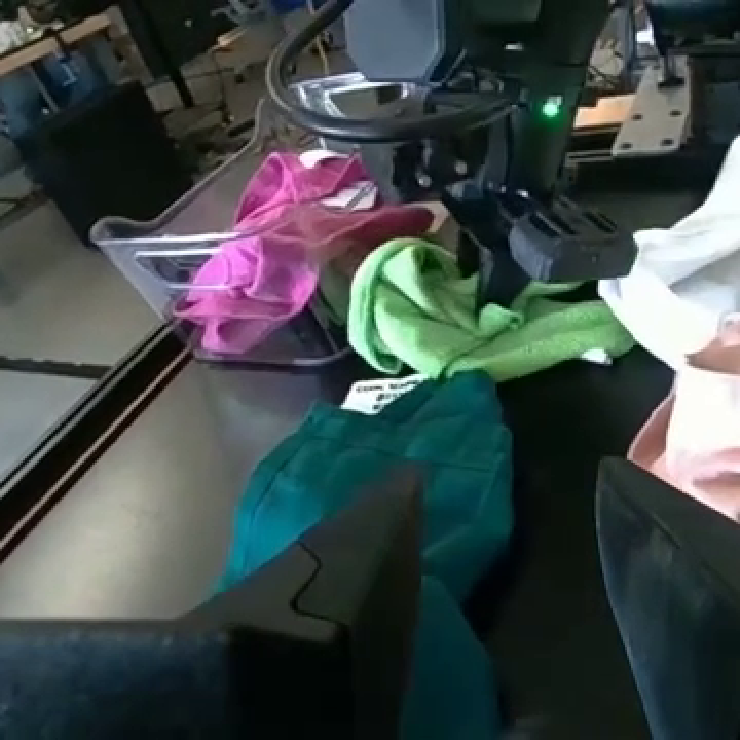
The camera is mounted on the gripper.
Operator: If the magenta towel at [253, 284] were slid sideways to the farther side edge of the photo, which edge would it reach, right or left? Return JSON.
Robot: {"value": "right"}
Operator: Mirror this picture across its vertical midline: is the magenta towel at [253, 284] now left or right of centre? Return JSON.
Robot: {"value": "right"}
